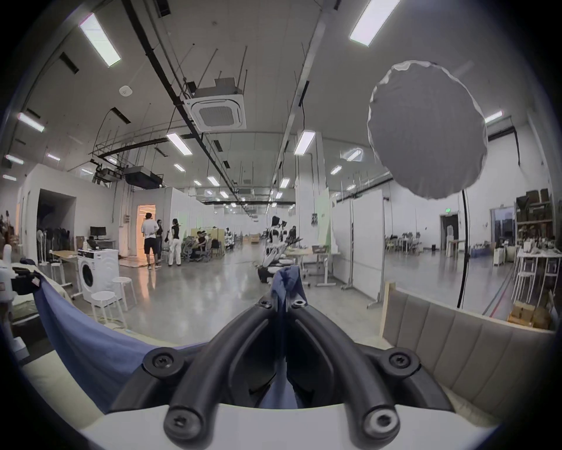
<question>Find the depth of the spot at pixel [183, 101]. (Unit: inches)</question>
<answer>The spot at pixel [183, 101] sits about 78.3 in away.</answer>
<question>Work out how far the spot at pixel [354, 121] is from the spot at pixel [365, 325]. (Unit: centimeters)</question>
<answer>approx 637.9 cm</answer>
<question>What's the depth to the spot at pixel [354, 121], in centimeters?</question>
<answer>The depth is 506.1 cm.</answer>
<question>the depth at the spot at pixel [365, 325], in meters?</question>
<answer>Depth: 1.682 m.</answer>
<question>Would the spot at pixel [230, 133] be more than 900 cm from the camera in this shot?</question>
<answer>No.</answer>
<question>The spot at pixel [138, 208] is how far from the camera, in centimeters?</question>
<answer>About 579.0 cm from the camera.</answer>
